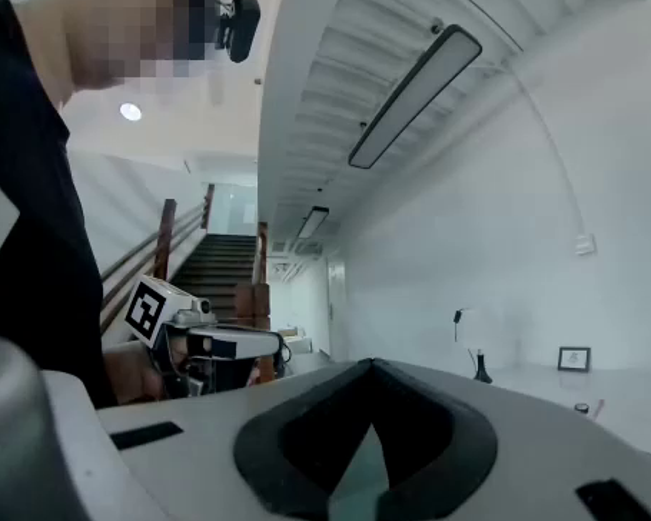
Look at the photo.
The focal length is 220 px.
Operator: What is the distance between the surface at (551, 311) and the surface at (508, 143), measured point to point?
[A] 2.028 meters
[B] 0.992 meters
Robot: [B] 0.992 meters
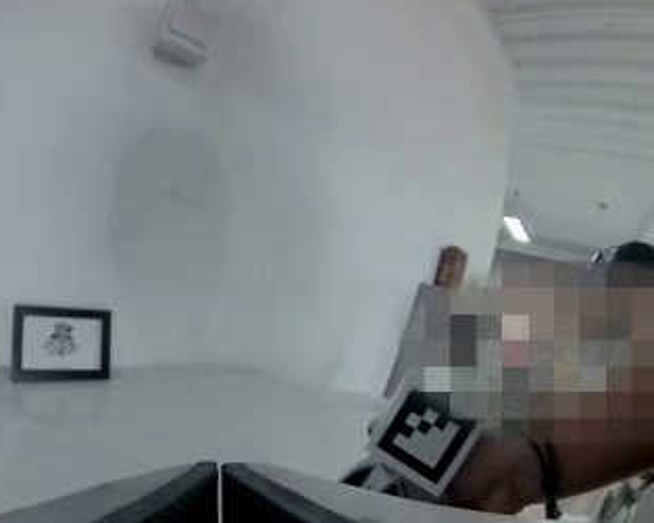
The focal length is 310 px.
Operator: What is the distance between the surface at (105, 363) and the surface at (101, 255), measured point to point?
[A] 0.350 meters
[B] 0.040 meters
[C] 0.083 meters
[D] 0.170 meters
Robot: [D] 0.170 meters
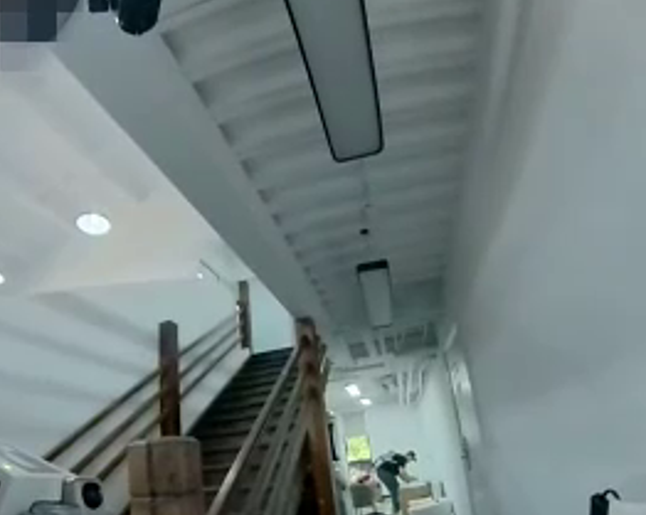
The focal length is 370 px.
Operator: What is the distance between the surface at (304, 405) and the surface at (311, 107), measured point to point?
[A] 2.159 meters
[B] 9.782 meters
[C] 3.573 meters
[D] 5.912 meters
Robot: [A] 2.159 meters
